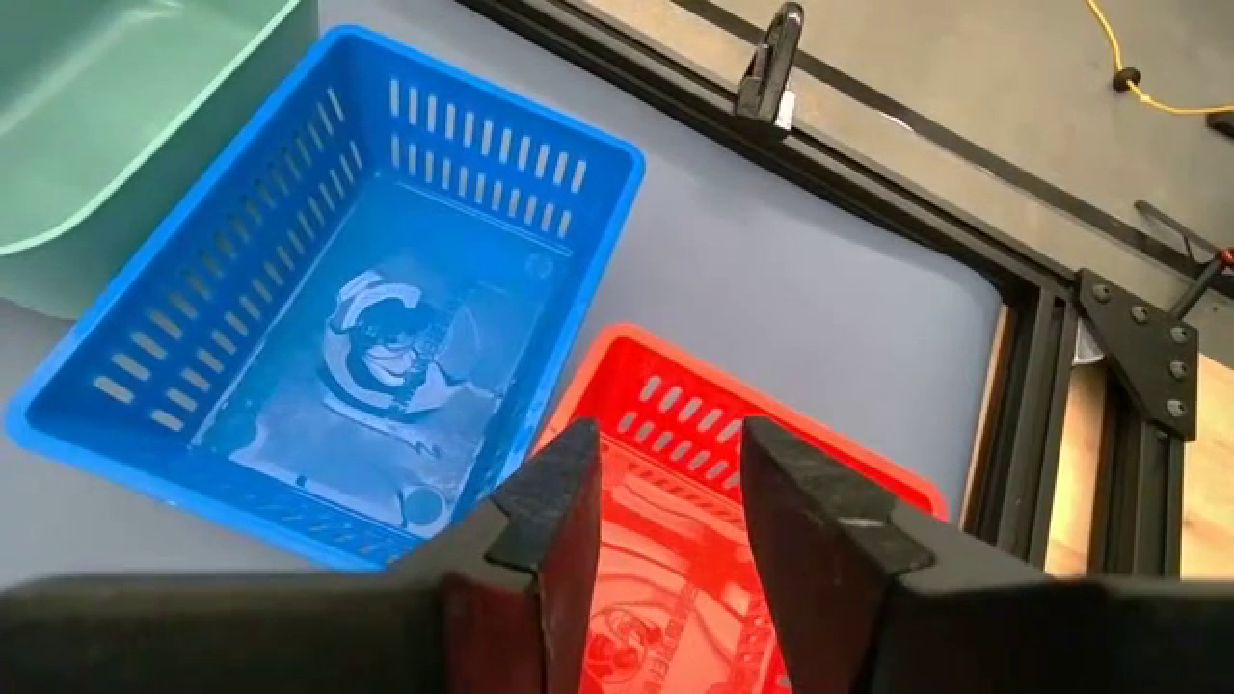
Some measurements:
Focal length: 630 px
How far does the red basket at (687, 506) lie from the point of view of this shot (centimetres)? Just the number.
22.0
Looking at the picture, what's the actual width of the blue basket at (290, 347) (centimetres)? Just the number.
11.2
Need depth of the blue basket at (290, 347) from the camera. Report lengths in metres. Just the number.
0.213
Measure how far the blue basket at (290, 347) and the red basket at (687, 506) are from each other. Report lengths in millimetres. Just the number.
147
